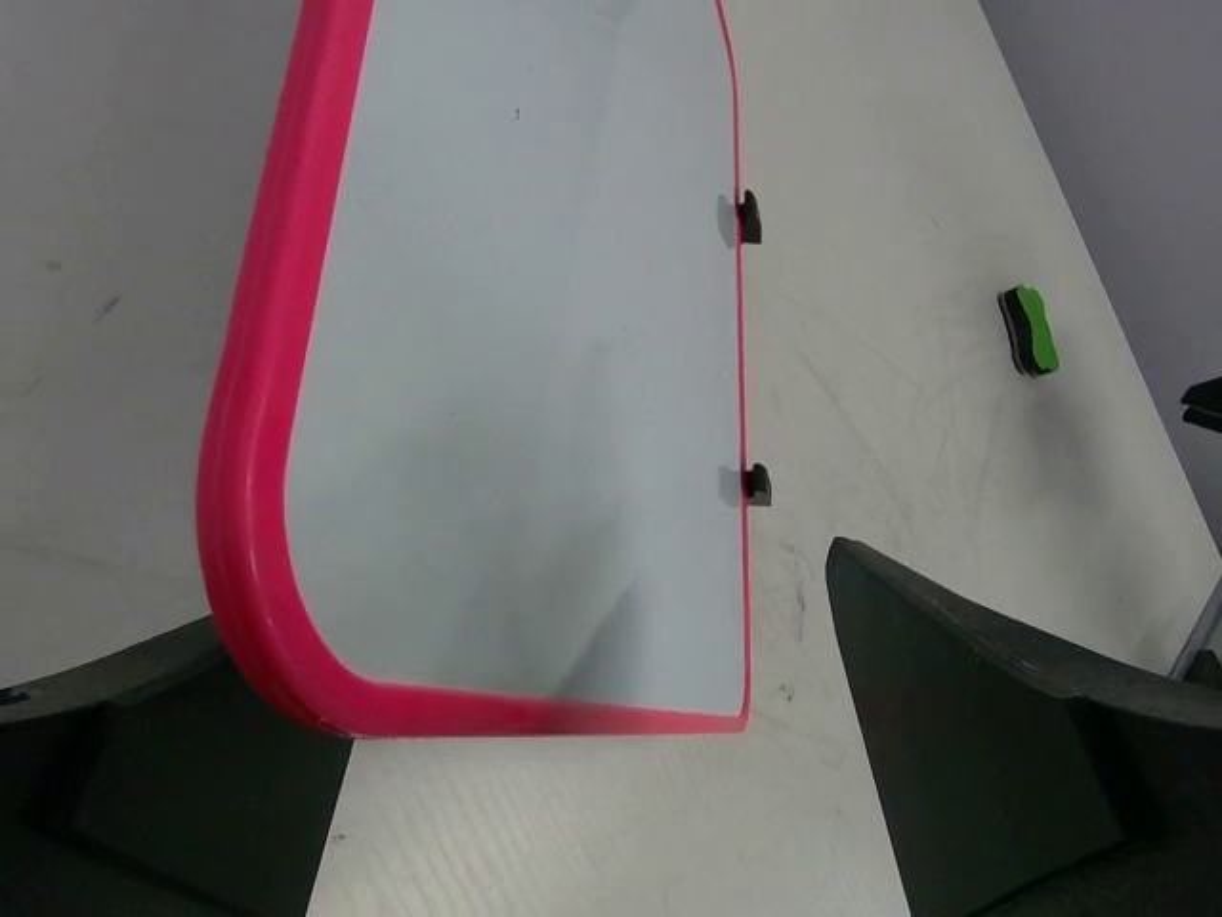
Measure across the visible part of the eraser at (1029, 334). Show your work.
Real size ≈ 7.2 cm
Opposite edges: (1016, 288), (1040, 374)
Size in the image = √((1040 - 1016)² + (374 - 288)²) = 89 px
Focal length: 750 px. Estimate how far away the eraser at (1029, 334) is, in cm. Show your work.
Depth = focal length · real size / size in the image = 750 · 7.2 / 89 = 60.7 cm
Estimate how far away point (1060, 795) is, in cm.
7.3
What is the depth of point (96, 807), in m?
0.067
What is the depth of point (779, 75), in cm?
49.7
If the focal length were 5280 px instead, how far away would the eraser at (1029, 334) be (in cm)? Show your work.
Depth = focal length · real size / size in the image = 5280 · 7.2 / 89 = 427.1 cm
